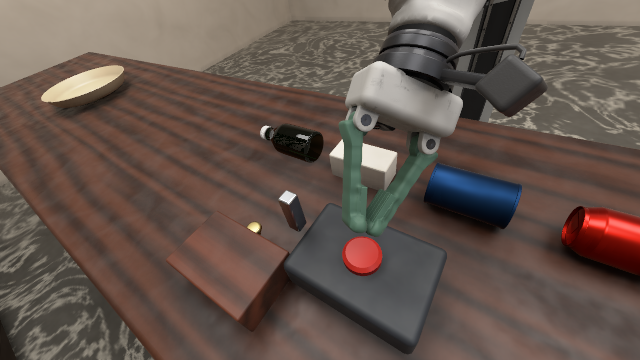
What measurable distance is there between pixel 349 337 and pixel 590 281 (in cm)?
27.4

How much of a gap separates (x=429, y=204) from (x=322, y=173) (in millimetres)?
186

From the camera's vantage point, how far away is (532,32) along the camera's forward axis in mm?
2452

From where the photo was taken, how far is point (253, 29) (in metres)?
3.527

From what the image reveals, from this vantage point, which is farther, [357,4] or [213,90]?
[357,4]

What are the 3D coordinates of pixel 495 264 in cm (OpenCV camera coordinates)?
(21.4, 10.3, 30.8)

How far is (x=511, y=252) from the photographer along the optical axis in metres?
0.315

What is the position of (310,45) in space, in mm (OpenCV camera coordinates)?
(-118, -1673, 3147)

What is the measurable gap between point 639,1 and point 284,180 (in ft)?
11.678

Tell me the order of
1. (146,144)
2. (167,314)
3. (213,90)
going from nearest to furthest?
(167,314), (146,144), (213,90)

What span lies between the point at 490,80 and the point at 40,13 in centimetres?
311.0

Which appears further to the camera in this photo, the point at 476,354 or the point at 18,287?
the point at 18,287

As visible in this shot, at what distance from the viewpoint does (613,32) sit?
2212 millimetres

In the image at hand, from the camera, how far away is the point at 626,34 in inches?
84.82

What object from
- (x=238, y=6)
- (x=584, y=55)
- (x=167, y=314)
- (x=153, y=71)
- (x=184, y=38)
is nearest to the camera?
(x=167, y=314)

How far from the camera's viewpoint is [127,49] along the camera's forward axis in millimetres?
2439

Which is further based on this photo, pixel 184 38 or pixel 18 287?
pixel 184 38

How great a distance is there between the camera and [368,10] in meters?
3.340

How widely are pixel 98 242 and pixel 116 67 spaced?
0.836m

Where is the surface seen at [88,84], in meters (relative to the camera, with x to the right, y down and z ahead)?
(-0.873, -0.360, 0.954)

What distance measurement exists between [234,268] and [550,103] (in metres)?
2.242

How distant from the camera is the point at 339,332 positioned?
0.284m

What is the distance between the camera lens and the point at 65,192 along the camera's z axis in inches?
21.31
